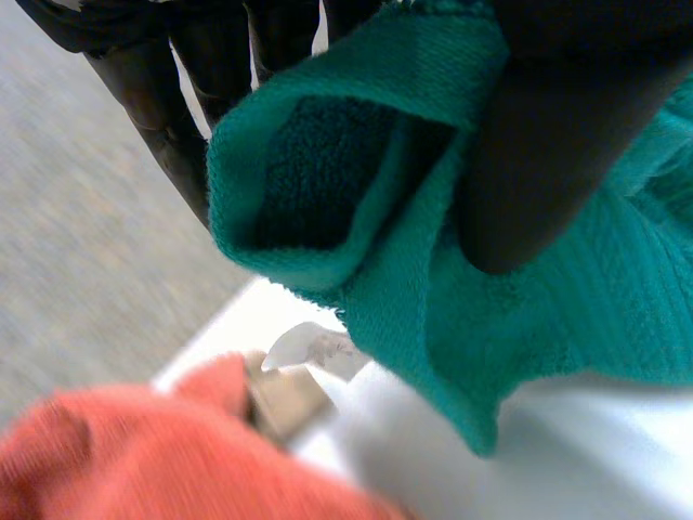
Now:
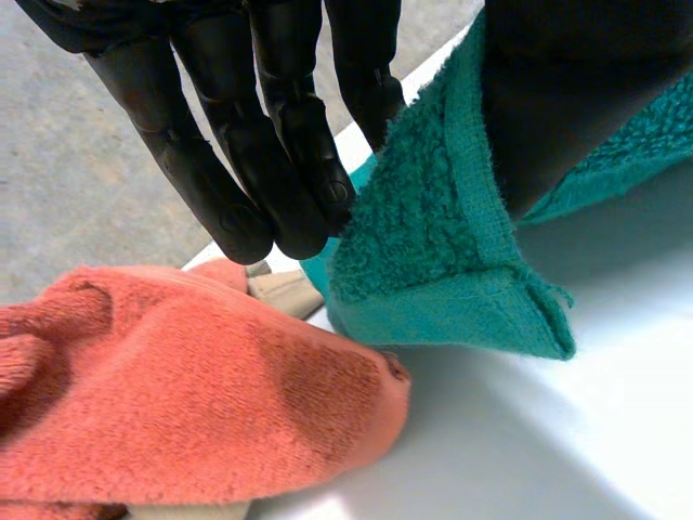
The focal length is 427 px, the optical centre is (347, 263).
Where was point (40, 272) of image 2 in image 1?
[43, 363]
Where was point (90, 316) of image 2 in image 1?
[69, 452]
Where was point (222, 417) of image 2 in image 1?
out of view
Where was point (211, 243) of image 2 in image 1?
[219, 316]
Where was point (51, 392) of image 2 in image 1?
out of view
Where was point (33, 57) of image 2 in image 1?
[31, 150]
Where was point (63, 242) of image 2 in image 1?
[66, 330]
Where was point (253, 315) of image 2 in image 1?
[250, 451]
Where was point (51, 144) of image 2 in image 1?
[51, 233]
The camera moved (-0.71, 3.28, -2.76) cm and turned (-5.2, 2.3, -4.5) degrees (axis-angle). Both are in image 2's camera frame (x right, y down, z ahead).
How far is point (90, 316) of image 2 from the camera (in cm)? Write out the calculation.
Match in image 1: (69, 452)
Lens distortion: small
Without the rotation = (69, 452) rotated by (5.2, -2.3, 4.5) degrees = (41, 389)
Parallax in y = 389 − 316 = 73 px
Pixels from centre = 389 − 263 = 126 px
Depth = (focal length × move down − pixels from centre × move ahead) / parallax = (427 × 3.28 − 126 × (-2.76)) / 73 = (1400.56 − (-347.76)) / 73 = 1748.32 / 73 = 23.9 cm
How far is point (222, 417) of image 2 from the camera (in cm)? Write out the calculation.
Match in image 1: out of view, so can't triangulate
Depth ≈ 17.6 cm
